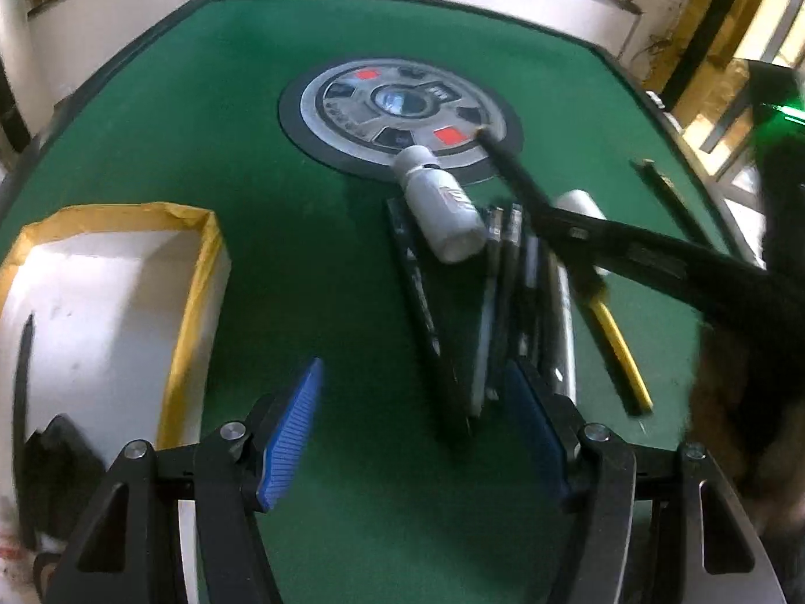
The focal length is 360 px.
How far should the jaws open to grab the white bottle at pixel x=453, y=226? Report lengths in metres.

0.033 metres

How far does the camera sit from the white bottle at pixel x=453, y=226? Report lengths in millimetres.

194 millimetres

